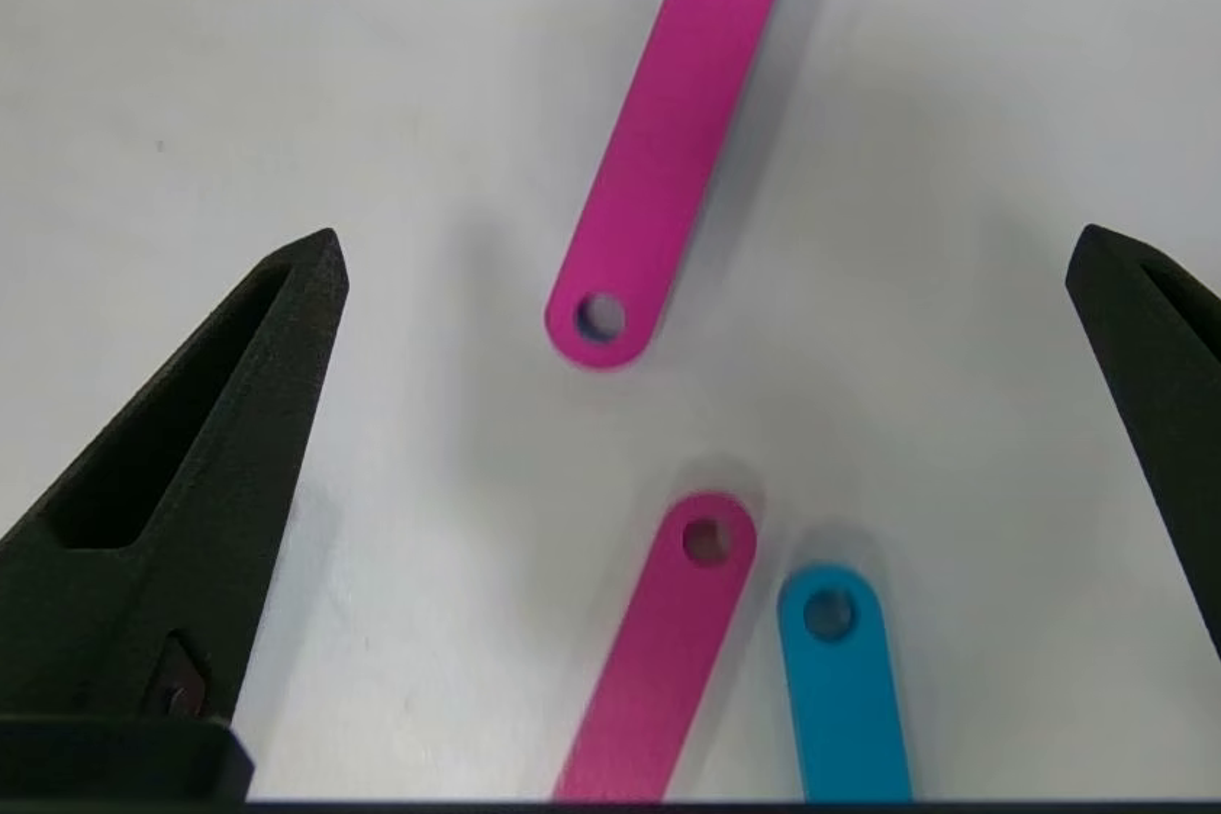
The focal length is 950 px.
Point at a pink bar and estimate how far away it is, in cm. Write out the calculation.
Location: (625, 250)
Opposite edges: (646, 45), (744, 81)
Size in the image = sqrt((744 - 646)**2 + (81 - 45)**2) = 104 px
Physical size ~ 2.0 cm
Distance from the camera = focal length * physical size / size in the image = 950 * 2.0 / 104 = 18.3 cm
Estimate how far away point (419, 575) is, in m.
0.175
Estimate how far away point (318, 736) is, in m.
0.170
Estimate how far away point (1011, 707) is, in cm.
16.9
